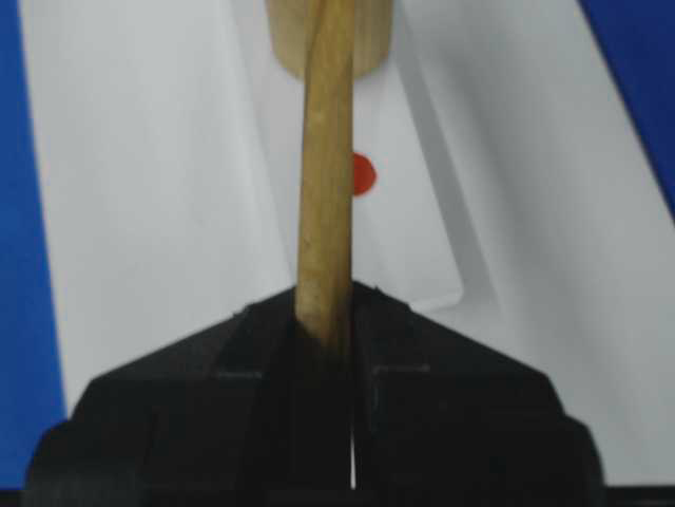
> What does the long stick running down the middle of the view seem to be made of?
It seems to be made of wood.
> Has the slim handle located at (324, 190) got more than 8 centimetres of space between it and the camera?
yes
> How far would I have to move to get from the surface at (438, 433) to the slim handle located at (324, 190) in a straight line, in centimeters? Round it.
7
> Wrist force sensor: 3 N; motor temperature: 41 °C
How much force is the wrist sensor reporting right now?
The wrist force sensor reads 3 N.
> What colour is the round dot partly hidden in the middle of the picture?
Red
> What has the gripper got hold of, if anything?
A long, thin, tan stick
